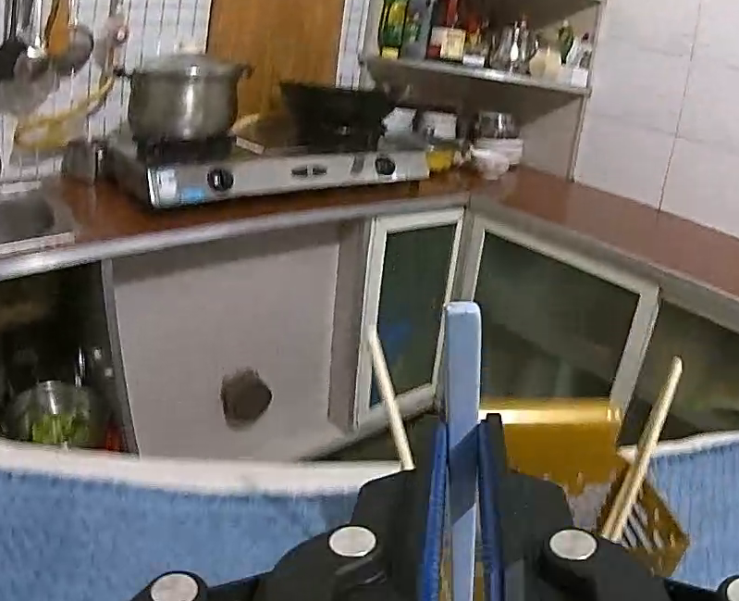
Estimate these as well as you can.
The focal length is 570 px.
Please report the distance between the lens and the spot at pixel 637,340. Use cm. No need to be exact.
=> 113cm
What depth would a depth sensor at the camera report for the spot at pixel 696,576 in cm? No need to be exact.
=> 37cm
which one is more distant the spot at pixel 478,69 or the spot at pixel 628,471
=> the spot at pixel 478,69
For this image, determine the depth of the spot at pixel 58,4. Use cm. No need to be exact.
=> 106cm
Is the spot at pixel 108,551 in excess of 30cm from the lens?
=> yep
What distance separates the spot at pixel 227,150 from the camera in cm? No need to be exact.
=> 116cm
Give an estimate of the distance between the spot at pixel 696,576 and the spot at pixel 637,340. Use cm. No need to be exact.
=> 84cm
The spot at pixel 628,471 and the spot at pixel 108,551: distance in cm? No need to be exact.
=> 37cm
